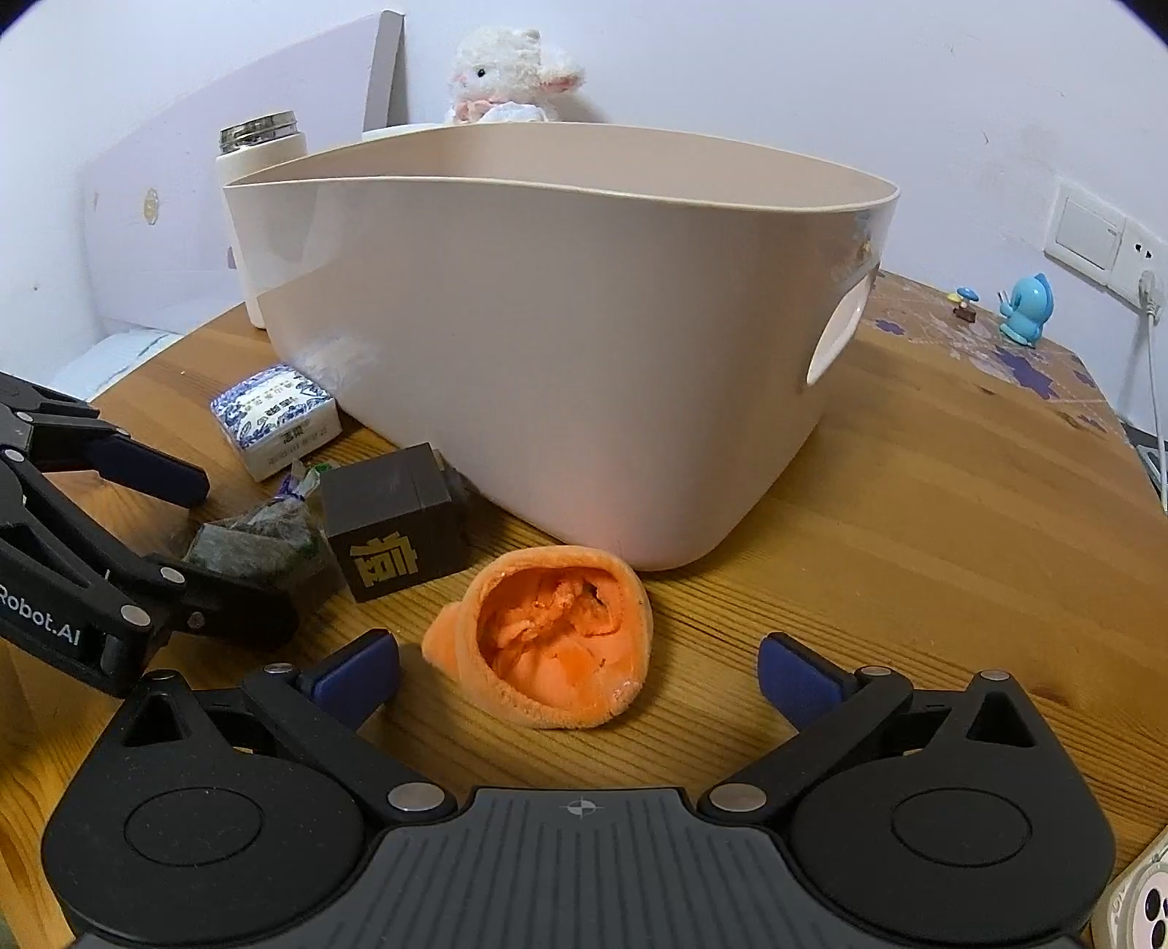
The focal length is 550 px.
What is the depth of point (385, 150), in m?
0.267
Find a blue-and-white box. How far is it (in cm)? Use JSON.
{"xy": [277, 413], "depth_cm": 20.0}
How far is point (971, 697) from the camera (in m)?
0.072
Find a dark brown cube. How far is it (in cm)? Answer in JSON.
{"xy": [391, 509], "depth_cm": 14.7}
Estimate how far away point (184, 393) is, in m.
0.263
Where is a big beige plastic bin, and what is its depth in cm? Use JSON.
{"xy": [610, 317], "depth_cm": 10.2}
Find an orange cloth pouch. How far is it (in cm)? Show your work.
Pixel: (549, 637)
Edges: (487, 711), (622, 561)
Size in the image = sqrt((622 - 487)^2 + (711 - 561)^2) = 202 px
True size: about 5.1 cm
Depth = focal length * true size / size in the image = 550 * 5.1 / 202 = 13.9 cm
